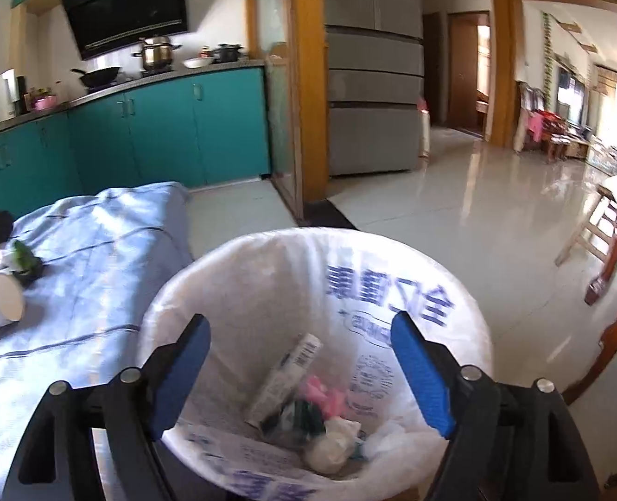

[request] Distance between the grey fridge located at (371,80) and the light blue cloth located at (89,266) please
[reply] 178.1 cm
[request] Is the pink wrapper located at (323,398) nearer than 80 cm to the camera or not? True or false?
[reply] True
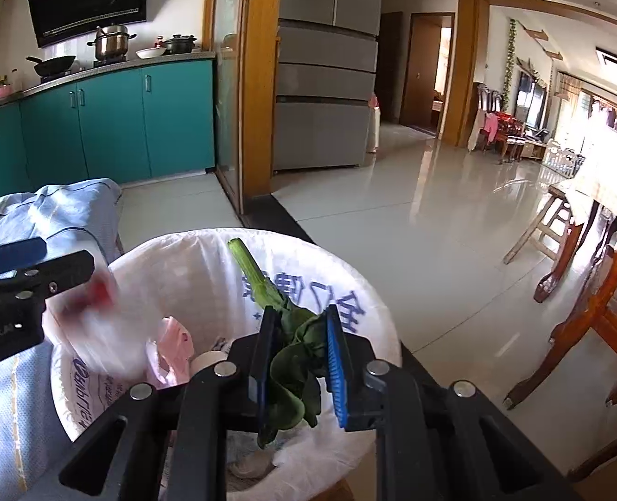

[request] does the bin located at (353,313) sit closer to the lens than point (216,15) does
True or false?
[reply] True
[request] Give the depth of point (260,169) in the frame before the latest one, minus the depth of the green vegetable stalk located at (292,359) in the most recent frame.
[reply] 170.7 cm
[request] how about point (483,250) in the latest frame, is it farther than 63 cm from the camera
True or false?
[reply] True
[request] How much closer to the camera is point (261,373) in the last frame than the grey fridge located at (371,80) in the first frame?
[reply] 144.7 cm
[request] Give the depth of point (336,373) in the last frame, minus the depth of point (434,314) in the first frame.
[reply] -17.8 cm
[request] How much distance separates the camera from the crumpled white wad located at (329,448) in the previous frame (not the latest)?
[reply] 24.4 cm
